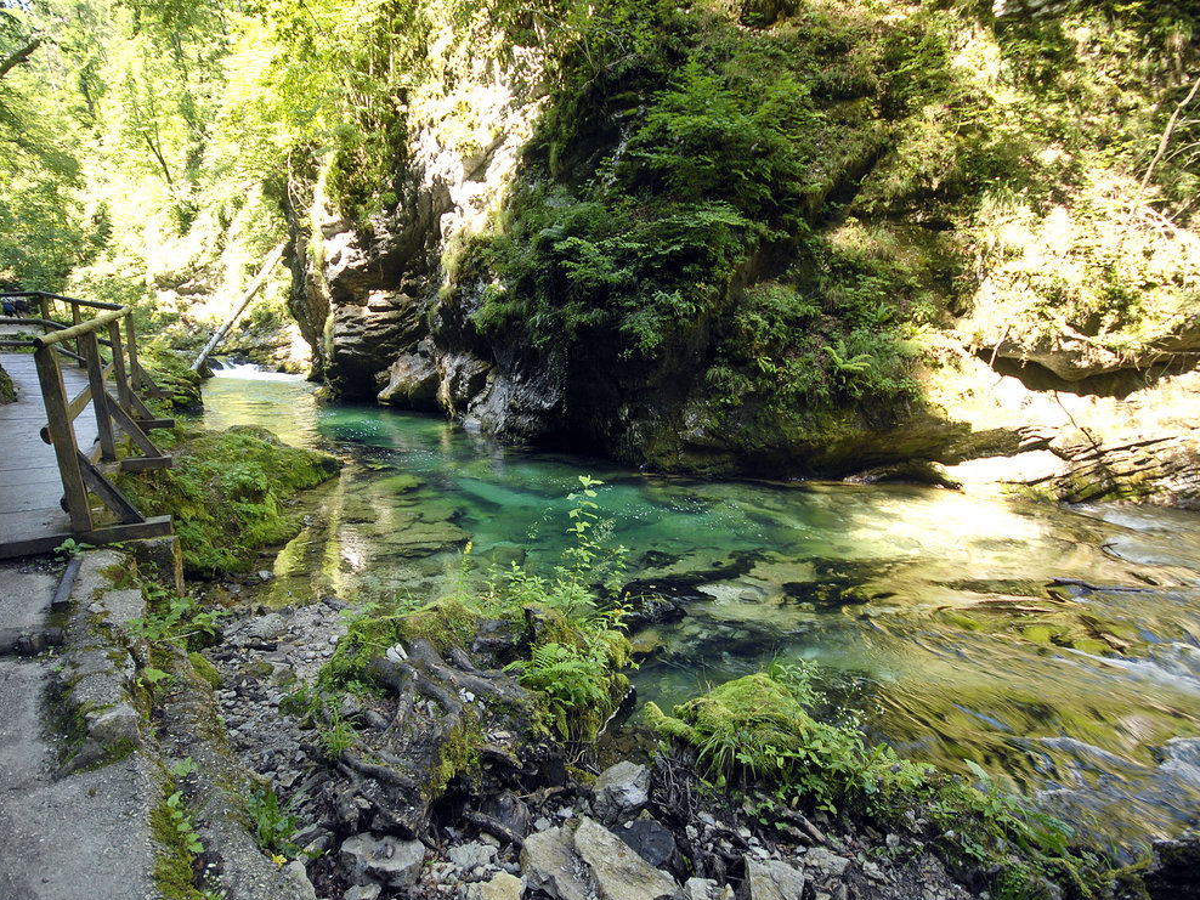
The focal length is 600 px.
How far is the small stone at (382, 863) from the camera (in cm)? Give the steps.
Opposite edges: (339, 857), (423, 863)
Actual span ≈ 38.9 cm
Span in the image = √((423 - 339)² + (863 - 857)²) = 84 px
Depth = focal length · actual span / span in the image = 600 · 38.9 / 84 = 277.9 cm
